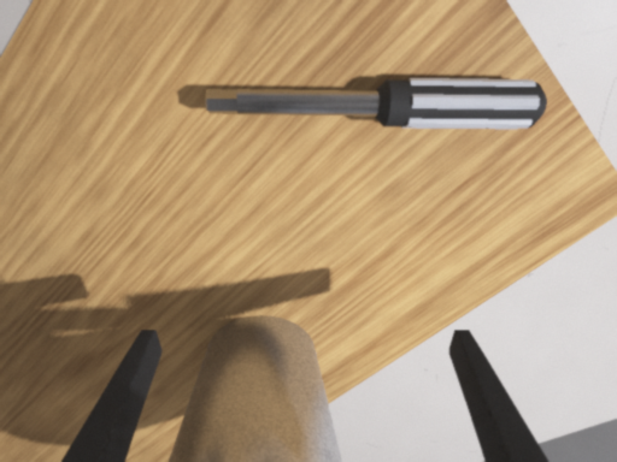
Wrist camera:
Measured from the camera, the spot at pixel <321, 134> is 15.3 cm away.
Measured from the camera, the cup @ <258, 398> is 15.7 cm away.
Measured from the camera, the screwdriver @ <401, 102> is 13.3 cm away.
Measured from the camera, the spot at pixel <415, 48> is 13.9 cm away.
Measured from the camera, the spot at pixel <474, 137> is 15.7 cm away.
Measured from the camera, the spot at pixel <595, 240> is 18.8 cm away.
